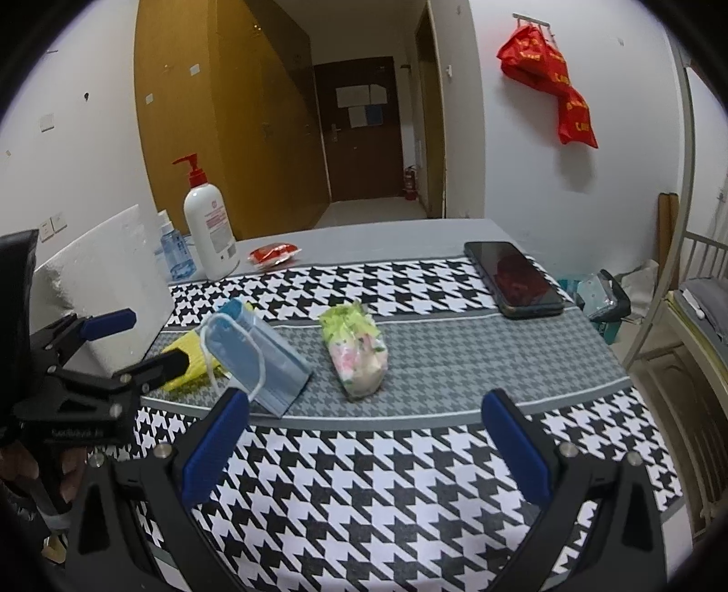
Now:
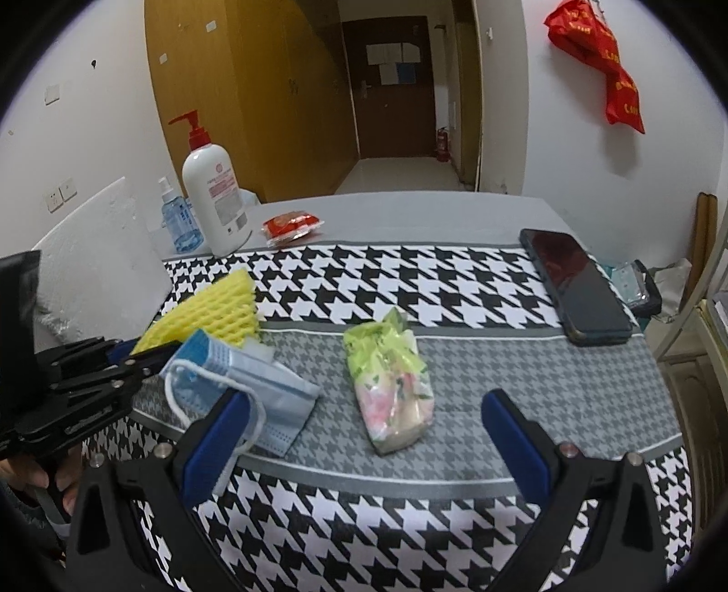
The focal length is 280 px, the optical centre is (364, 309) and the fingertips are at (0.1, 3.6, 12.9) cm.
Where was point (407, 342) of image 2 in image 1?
[367, 319]
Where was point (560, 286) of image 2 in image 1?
[497, 280]
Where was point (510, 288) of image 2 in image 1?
[453, 286]
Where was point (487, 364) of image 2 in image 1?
[433, 336]
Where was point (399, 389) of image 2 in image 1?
[360, 344]
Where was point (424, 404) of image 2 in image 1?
[380, 354]
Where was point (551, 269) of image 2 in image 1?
[489, 269]
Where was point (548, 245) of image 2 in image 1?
[487, 252]
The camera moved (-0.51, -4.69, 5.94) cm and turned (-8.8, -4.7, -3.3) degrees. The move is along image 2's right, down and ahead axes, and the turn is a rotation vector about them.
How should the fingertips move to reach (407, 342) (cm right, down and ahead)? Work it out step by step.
In image 1: (367, 319)
Lens distortion: small
With the camera's turn undone = (367, 319) rotated by (8.8, 4.7, 3.3) degrees = (391, 277)
Disparity in y = 277 − 342 = -65 px
Pixels from centre = 277 − 309 = -32 px
Depth = (focal length × move down − pixels from centre × move ahead) / disparity = (280 × (-4.69) − (-32) × 5.94) / (-65) = (-1313.2 − (-190.08)) / (-65) = -1123.12 / (-65) = 17.3 cm
Right of the camera = (x − centre x) × depth / focal length = (407 − 364) × 17.3 / 280 = 2.7 cm
Down from the camera = (y − centre y) × depth / focal length = (342 − 309) × 17.3 / 280 = 2.0 cm
Offset = (right, down, depth) − fingertips = (2.7, 2.0, 17.3) − (0.1, 3.6, 12.9) = (2.6, -1.6, 4.4) cm
Would closing now pinch that exact spot? no
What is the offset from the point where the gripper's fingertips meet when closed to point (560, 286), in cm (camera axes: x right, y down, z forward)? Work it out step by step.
In image 1: (497, 280)
Lens distortion: noticeable, but triangulation still works here
With the camera's turn undone = (497, 280) rotated by (8.8, 4.7, 3.3) degrees = (533, 242)
Disparity in y = 242 − 286 = -44 px
Pixels from centre = 242 − 309 = -67 px
Depth = (focal length × move down − pixels from centre × move ahead) / disparity = (280 × (-4.69) − (-67) × 5.94) / (-44) = (-1313.2 − (-397.98)) / (-44) = -915.22 / (-44) = 20.8 cm
Right of the camera ≈ 17.9 cm
Down from the camera ≈ -2.1 cm
Offset = (right, down, depth) − fingertips = (17.9, -2.1, 20.8) − (0.1, 3.6, 12.9) = (17.8, -5.7, 7.9) cm
Would closing now pinch that exact spot? no
